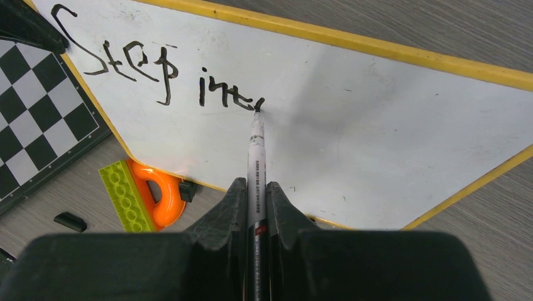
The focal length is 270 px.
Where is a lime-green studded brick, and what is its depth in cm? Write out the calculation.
Position in the image: (119, 182)
Edges: (113, 206), (139, 194)
Apparent span = sqrt((139 - 113)^2 + (206 - 194)^2) = 29 px
Real span: about 3.4 cm
Distance from the camera = focal length * real span / apparent span = 270 * 3.4 / 29 = 31.7 cm
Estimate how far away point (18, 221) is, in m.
0.38
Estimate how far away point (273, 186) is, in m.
0.13
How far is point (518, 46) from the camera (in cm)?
26.9
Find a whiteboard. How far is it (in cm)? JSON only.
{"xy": [391, 130], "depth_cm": 15.4}
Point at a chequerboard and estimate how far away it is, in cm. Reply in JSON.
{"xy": [52, 125], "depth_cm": 33.2}
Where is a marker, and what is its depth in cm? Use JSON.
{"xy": [258, 275], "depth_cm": 9.4}
